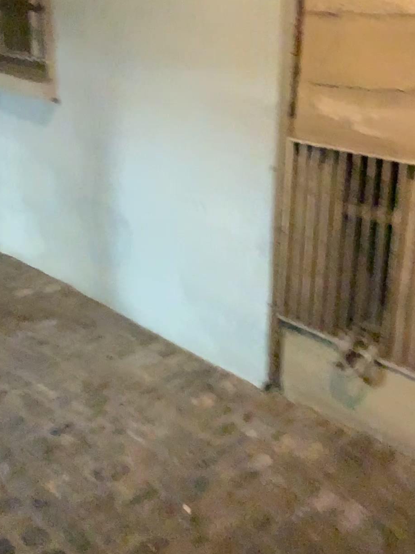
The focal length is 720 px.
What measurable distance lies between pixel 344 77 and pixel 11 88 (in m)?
2.46

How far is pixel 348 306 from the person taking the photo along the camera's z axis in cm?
224

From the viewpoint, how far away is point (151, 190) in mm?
2978

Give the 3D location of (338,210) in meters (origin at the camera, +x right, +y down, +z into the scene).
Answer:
(0.40, -0.20, 2.19)

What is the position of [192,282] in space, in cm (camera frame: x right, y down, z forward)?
(-6, 2, 285)

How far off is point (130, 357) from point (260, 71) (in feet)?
4.32

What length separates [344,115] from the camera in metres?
2.07

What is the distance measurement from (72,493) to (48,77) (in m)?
2.26

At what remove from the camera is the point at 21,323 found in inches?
135

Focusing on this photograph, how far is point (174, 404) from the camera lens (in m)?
2.58

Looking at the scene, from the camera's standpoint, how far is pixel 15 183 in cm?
435

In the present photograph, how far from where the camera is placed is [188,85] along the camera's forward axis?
2.60m

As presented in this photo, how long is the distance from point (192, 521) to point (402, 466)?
2.08ft

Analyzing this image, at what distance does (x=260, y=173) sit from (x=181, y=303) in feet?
2.60

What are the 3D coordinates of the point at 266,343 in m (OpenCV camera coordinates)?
(0.21, 0.23, 2.52)

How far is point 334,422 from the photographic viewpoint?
235 cm

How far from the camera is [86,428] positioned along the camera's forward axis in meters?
2.47
